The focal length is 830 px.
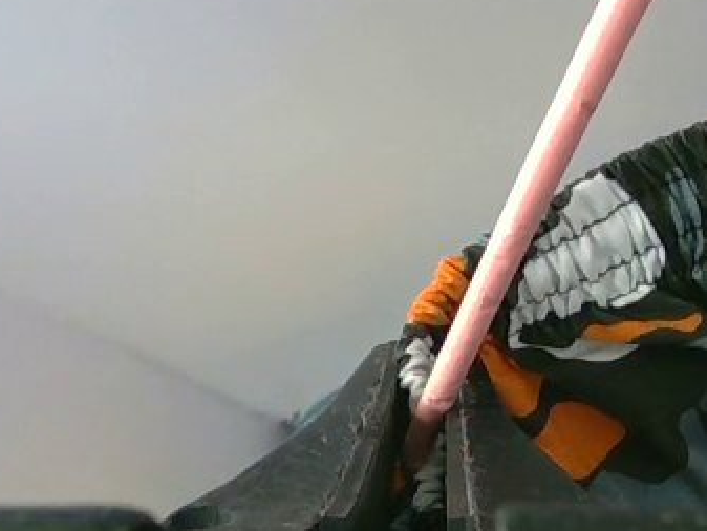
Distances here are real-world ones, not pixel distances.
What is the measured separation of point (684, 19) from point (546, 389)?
0.511 meters

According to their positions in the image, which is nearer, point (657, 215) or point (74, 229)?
point (657, 215)

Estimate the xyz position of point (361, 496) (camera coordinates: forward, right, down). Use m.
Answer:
(0.083, 0.001, 0.023)

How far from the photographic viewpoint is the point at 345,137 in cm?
66.9

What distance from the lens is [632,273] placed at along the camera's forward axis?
125 millimetres

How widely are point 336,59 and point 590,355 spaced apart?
1.636 feet

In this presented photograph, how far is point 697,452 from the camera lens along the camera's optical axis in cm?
14.7

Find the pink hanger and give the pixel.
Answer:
[609, 61]

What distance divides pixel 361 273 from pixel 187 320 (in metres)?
0.198

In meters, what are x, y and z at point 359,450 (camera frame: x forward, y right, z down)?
(0.094, 0.001, 0.021)

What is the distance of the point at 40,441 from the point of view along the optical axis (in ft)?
2.696

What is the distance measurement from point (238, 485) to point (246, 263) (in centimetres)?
72.1

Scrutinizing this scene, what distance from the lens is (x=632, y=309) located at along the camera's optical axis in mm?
128

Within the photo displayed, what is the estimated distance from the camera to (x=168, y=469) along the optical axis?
0.915m

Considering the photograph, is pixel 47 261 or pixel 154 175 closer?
pixel 154 175

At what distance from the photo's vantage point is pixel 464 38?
58.6 centimetres

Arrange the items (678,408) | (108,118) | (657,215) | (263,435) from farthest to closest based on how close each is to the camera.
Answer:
1. (263,435)
2. (108,118)
3. (678,408)
4. (657,215)

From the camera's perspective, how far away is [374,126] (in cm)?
65.7
